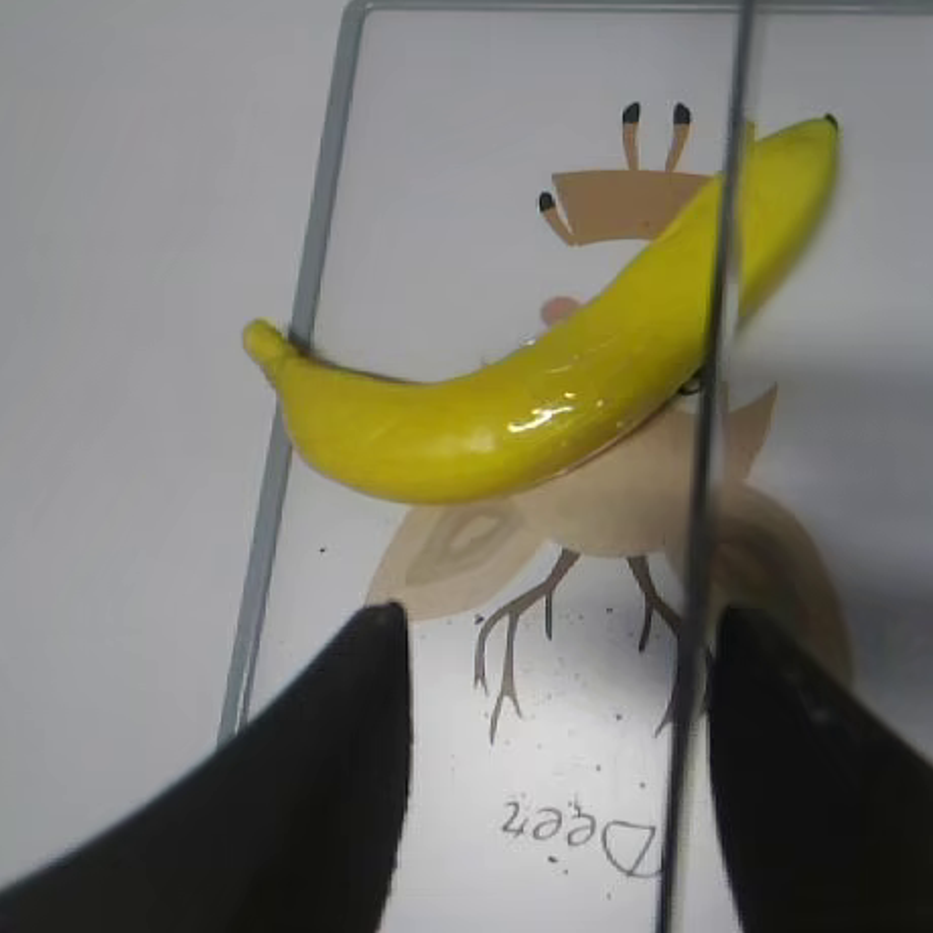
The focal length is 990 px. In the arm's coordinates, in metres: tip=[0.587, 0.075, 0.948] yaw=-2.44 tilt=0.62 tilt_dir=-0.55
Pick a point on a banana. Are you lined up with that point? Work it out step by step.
Banana: pixel (497, 431)
Spot straight below the gripper: (675, 666)
Offset right in the picture: about -0.043 m
Offset up in the picture: about 0.061 m
Picture right, in the arm's axes = (cos(yaw), sin(yaw)) = (cos(-2.44), sin(-2.44)) = (-0.764, -0.645)
Picture up, in the arm's axes = (-sin(yaw), cos(yaw)) = (0.645, -0.764)
Move = offset right * picture right + offset up * picture up = -0.043 * (-0.764, -0.645) + 0.061 * (0.645, -0.764) = (0.072, -0.019) m
Target = tip + move = (0.587, 0.075) + (0.072, -0.019) = (0.659, 0.056) m
Length of the move = sqrt(0.072^2 + (-0.019)^2) = 0.074 m
Lined up (within 0.02 m)? 0.074 >= 0.02, so no
